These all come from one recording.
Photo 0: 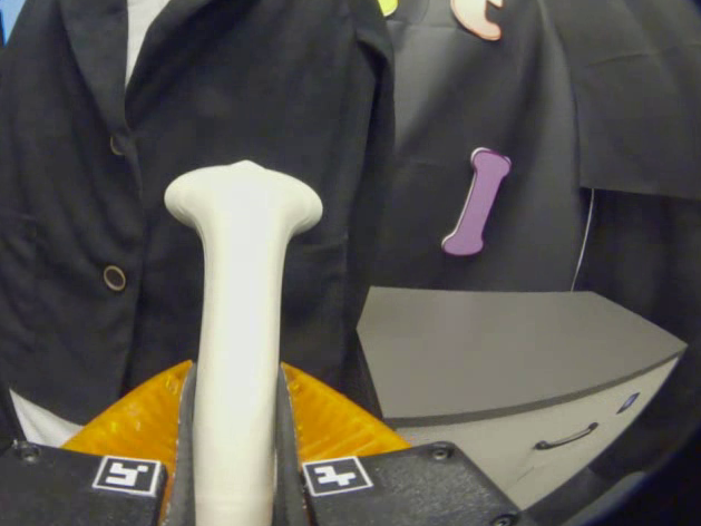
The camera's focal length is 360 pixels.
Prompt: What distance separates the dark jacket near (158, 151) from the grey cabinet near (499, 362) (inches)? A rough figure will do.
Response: 15

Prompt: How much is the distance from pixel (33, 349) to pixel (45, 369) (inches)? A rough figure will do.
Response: 1

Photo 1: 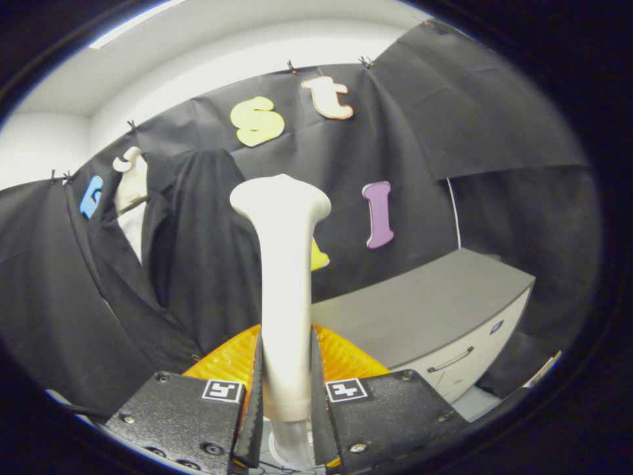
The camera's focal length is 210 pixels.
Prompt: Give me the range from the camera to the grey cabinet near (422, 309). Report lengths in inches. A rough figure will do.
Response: 15

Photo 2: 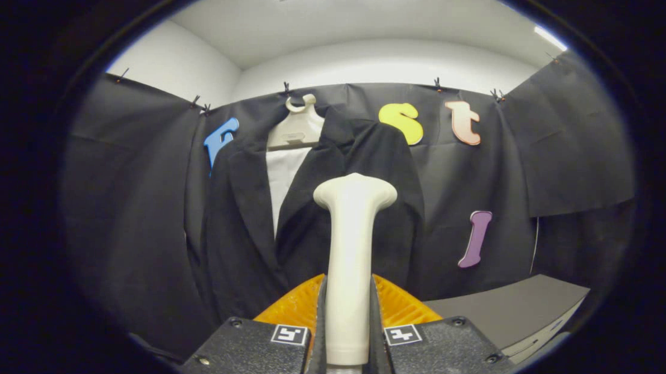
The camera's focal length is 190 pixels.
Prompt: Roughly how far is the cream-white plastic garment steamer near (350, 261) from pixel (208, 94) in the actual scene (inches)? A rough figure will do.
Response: 68

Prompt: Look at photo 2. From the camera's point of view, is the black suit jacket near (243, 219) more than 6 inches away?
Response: Yes.

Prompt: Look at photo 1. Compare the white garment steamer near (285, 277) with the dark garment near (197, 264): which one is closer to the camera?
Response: white garment steamer

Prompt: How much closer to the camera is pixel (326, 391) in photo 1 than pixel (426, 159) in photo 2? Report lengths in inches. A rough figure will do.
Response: 27

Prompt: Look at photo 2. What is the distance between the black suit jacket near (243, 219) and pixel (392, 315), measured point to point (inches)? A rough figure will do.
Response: 11

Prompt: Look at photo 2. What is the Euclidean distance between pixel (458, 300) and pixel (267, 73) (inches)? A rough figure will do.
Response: 78

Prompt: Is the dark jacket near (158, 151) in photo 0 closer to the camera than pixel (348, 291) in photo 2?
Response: No.

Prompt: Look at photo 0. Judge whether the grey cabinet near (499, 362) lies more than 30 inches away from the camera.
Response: No.

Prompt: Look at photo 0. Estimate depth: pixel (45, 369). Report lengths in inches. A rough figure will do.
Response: 9

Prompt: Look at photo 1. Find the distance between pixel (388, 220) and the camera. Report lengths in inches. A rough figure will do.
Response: 33

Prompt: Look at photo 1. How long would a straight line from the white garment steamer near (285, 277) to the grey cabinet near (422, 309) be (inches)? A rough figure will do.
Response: 15

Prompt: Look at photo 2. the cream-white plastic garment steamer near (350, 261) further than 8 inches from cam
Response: No.

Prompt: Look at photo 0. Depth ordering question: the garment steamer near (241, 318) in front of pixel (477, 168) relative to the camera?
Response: Yes.

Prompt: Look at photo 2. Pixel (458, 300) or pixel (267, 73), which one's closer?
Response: pixel (458, 300)

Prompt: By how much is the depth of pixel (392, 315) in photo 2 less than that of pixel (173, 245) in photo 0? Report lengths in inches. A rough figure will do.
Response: 7

